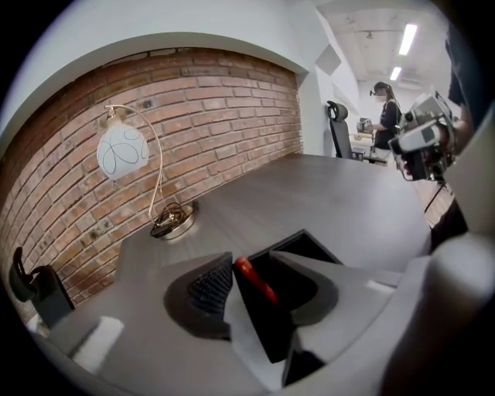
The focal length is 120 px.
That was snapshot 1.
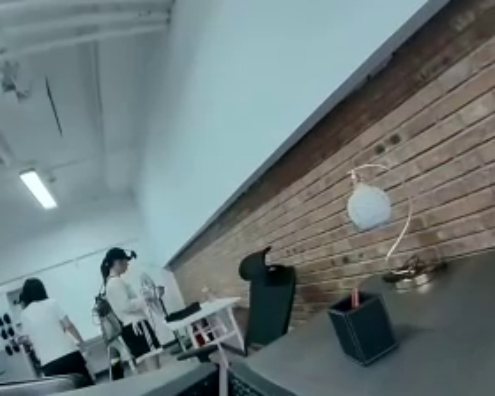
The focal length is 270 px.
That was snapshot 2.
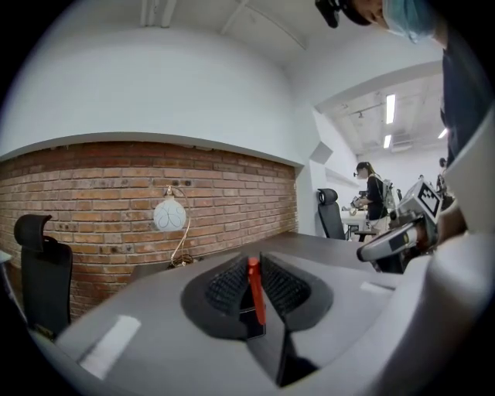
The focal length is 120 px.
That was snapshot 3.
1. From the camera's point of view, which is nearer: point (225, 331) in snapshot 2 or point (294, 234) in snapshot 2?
Point (294, 234) in snapshot 2
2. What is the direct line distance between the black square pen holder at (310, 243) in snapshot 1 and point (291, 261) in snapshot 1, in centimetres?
Approximately 5.2 centimetres
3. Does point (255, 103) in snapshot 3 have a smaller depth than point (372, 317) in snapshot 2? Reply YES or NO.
NO
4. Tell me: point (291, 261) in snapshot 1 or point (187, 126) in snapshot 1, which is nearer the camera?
Point (291, 261) in snapshot 1
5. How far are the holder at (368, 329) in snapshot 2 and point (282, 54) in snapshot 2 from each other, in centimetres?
Approximately 100.0 centimetres
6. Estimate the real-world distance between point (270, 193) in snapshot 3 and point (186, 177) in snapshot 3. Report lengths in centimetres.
Approximately 68.1 centimetres
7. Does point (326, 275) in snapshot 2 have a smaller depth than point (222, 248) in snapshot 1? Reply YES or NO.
NO
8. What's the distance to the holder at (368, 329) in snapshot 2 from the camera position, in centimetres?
Approximately 45.1 centimetres
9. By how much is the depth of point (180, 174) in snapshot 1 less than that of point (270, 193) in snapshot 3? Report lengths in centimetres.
55.5 centimetres
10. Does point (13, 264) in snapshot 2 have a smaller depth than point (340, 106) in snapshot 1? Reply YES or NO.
NO
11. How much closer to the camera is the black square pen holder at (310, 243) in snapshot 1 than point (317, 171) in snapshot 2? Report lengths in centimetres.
109.6 centimetres
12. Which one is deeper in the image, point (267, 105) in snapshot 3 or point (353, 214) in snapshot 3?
Point (353, 214) in snapshot 3
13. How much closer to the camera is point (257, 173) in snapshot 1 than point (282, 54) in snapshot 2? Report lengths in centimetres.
39.8 centimetres
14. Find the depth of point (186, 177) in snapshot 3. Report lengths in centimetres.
Approximately 63.0 centimetres
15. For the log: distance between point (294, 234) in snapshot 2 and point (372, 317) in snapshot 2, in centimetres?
Approximately 98.8 centimetres
